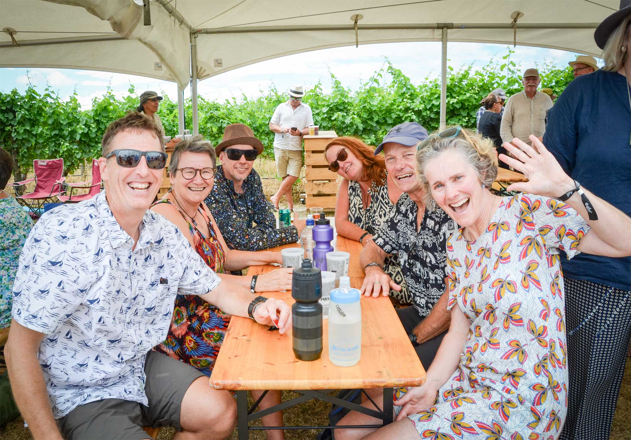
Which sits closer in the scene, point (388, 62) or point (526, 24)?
point (526, 24)

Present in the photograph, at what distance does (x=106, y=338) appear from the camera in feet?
5.21

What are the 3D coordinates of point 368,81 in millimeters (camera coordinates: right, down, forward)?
(1318, -3478, 11312)

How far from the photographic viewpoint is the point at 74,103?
33.4 ft

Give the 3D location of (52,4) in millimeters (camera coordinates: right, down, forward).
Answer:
(-2318, -1893, 3971)

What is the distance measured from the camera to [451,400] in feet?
5.02

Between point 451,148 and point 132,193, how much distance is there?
1.19 metres

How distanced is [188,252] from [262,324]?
0.45m

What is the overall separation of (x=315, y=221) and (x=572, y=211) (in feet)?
3.59

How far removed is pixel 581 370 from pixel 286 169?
6845 millimetres

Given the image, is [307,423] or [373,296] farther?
[307,423]

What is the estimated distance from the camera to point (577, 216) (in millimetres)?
1474

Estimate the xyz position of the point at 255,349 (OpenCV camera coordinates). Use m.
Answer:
(-0.20, 0.44, 1.54)

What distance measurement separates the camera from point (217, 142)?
11.7 metres

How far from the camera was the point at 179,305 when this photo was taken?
2.15 meters

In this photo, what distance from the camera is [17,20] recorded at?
4.02 metres

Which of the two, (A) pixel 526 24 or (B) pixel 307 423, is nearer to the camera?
(B) pixel 307 423

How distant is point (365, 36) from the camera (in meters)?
5.89

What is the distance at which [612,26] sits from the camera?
5.78 feet

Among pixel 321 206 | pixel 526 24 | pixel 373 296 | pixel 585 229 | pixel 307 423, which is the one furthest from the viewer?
pixel 321 206

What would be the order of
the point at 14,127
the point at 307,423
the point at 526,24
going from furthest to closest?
1. the point at 14,127
2. the point at 526,24
3. the point at 307,423

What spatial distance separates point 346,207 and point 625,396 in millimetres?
2119

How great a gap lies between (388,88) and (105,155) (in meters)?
10.3
